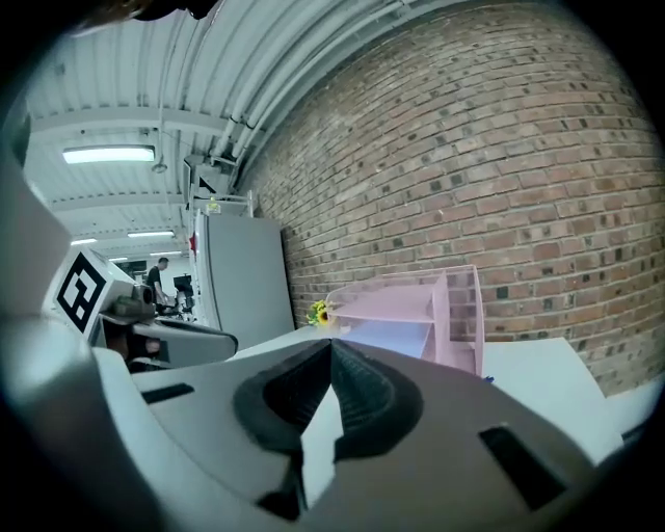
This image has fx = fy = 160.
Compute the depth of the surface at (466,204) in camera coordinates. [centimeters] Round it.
42 cm
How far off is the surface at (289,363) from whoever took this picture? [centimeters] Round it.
7 cm
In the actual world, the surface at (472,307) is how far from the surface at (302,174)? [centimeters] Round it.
117 cm
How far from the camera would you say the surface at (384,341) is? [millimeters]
310 mm
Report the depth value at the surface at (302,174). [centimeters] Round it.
98 cm
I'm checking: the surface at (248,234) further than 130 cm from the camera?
No
